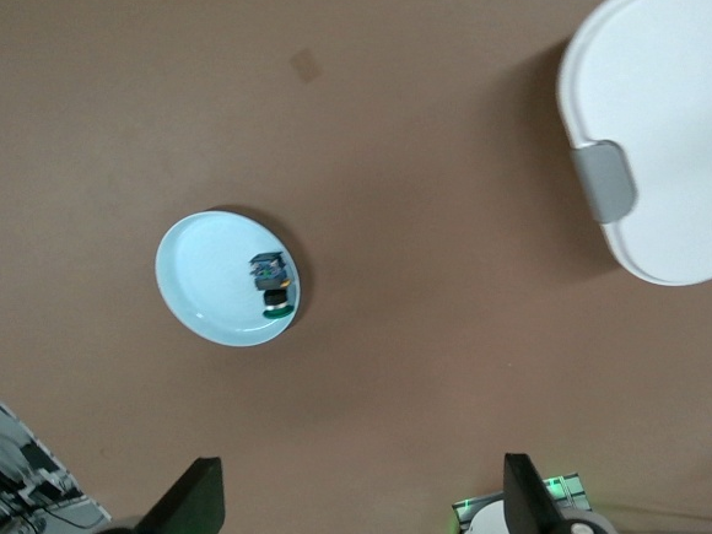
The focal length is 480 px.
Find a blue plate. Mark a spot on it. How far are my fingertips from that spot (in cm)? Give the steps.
Where the fingertips would meet: pixel (366, 463), depth ~ 16.4 cm
Blue plate: pixel (215, 285), depth ~ 61.8 cm
Ahead = object depth - fingertip depth = 61.8 - 16.4 = 45.4 cm
Right of the fingertips ~ -22.6 cm
Down from the fingertips ~ -6.0 cm
Distance = sqrt(ahead**2 + right**2 + down**2) = sqrt(45.4**2 + (-22.6)**2 + (-6.0)**2) = 51.1 cm
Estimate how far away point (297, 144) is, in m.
0.54
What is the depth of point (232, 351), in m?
0.66
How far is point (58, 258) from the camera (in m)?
0.63
